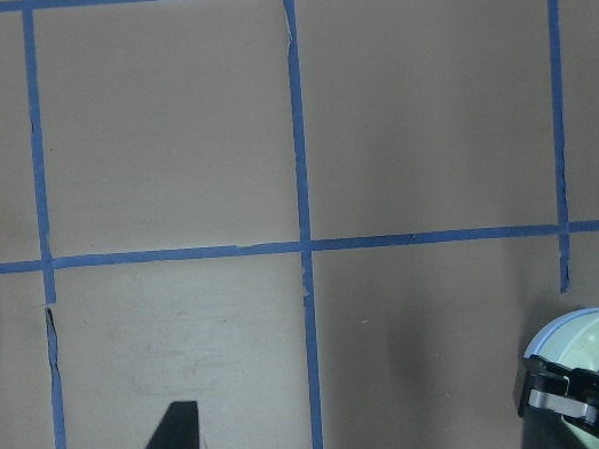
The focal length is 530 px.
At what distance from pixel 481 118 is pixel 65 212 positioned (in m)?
0.39

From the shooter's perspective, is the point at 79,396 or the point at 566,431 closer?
the point at 566,431

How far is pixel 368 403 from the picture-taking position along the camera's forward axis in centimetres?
49.3

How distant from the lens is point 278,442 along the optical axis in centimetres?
49.3

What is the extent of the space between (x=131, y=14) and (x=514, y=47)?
35.3cm

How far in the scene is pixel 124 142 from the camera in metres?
0.49

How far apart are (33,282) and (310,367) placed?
0.27 metres

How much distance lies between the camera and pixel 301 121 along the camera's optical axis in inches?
19.42

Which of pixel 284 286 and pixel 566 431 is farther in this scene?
pixel 284 286

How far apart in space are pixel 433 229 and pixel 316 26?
0.706 feet

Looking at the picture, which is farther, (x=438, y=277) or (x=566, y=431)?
(x=438, y=277)

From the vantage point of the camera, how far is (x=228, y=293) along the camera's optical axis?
49.3 centimetres

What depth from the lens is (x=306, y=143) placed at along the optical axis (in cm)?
49.3

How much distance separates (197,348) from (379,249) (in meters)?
0.19

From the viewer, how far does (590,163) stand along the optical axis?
49.1 cm

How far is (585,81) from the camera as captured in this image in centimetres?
49.2

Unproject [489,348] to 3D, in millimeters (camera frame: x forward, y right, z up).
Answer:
(492, 177, -116)

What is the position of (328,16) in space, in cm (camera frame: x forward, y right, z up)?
(49.3, 2.6, 19.0)

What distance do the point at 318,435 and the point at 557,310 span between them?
0.25 metres

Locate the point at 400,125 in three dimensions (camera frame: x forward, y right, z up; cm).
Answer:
(49.3, 9.3, 9.1)

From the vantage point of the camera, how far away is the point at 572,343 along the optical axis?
17.13 inches
